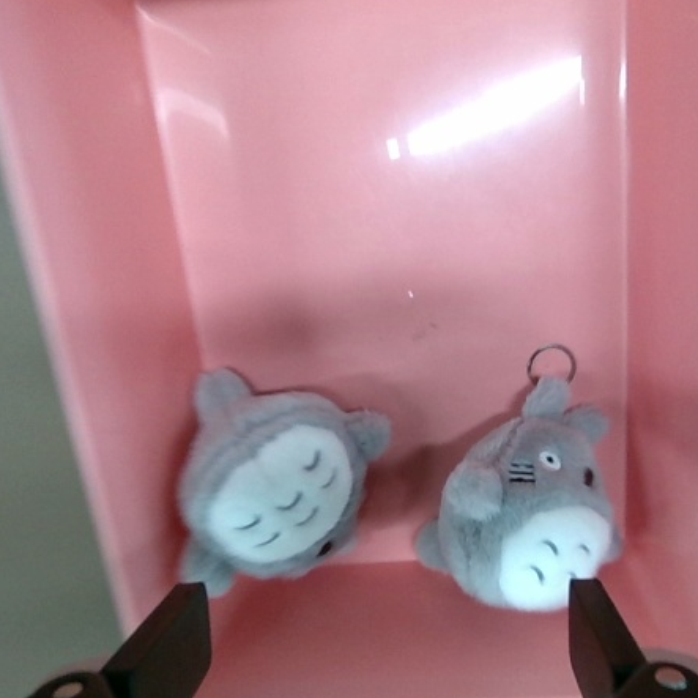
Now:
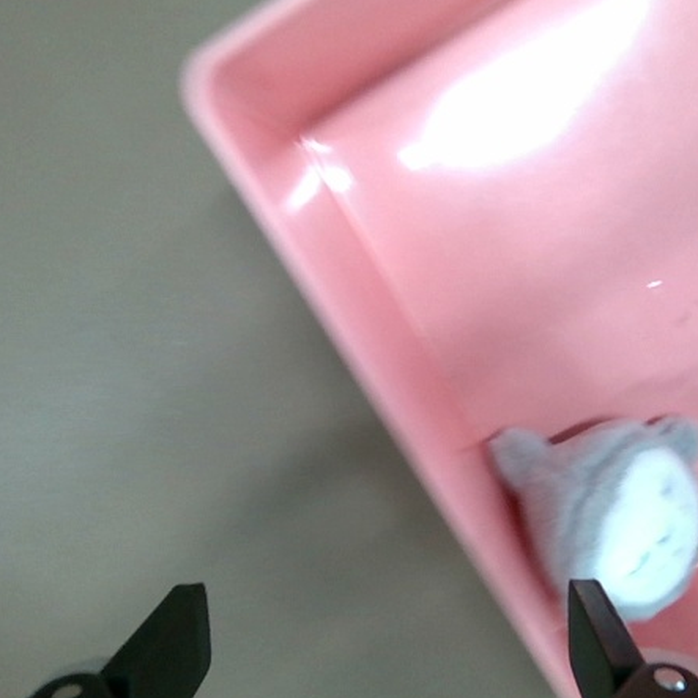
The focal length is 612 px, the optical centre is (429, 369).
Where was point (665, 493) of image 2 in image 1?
[309, 468]
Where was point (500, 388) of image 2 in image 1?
[225, 321]
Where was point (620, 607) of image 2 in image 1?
[221, 557]
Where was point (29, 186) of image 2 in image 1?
out of view
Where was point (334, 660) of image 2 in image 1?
out of view
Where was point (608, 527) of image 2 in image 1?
[234, 477]
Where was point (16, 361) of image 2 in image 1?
out of view
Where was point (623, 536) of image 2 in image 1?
[243, 491]
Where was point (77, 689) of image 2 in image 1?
on the gripper
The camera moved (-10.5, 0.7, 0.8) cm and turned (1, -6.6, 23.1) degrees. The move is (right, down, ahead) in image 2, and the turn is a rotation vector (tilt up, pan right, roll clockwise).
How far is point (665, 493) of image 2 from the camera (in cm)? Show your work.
Match in image 1: (309, 468)
Lens distortion: small
Corrected for the turn = (309, 468) rotated by (-1, 6.6, -23.1) degrees = (429, 502)
Disparity in x = 429 − 665 = -236 px
Pixels from centre = 429 − 429 = 0 px
Depth = (focal length × move right − pixels from centre × move ahead) / disparity = (612 × (-10.5) − 0 × 0.8) / (-236) = (-6426 − 0) / (-236) = -6426 / (-236) = 27.2 cm
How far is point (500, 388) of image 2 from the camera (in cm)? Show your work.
Match in image 1: (225, 321)
Lens distortion: small
Corrected for the turn = (225, 321) rotated by (-1, 6.6, -23.1) degrees = (299, 400)
Disparity in x = 299 − 500 = -201 px
Pixels from centre = 299 − 429 = -130 px
Depth = (focal length × move right − pixels from centre × move ahead) / disparity = (612 × (-10.5) − (-130) × 0.8) / (-201) = (-6426 − (-104)) / (-201) = -6322 / (-201) = 31.5 cm
